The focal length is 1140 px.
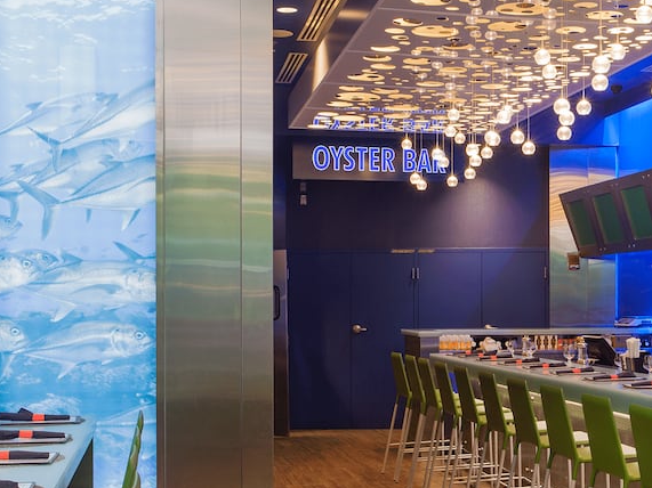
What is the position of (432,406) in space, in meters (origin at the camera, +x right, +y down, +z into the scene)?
(0.82, 1.25, 8.71)

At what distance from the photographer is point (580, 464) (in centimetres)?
642

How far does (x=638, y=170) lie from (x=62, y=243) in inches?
339

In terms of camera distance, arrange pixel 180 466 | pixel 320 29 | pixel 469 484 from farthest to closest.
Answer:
pixel 320 29
pixel 469 484
pixel 180 466

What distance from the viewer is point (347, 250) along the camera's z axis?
13.4 m

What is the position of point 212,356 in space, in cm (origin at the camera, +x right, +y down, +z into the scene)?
(-50, 51, 525)

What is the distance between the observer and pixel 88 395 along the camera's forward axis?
5340 mm

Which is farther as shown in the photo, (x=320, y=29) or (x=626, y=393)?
(x=320, y=29)

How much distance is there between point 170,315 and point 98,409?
1.84ft

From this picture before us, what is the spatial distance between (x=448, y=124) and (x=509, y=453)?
4.74 metres

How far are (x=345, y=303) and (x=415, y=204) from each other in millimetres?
1444

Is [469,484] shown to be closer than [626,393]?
No

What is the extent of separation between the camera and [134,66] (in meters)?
5.35

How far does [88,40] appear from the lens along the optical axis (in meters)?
5.35

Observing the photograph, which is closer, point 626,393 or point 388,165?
point 626,393

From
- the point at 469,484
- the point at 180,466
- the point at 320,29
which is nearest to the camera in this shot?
the point at 180,466

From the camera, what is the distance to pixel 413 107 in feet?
36.2

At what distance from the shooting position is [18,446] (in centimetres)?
413

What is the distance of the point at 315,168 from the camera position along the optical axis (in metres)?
13.3

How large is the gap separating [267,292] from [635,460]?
203cm

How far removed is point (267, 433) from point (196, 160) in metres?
1.27

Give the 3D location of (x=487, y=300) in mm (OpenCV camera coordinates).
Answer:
(1924, 674, 13519)

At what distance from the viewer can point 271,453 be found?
17.1 feet
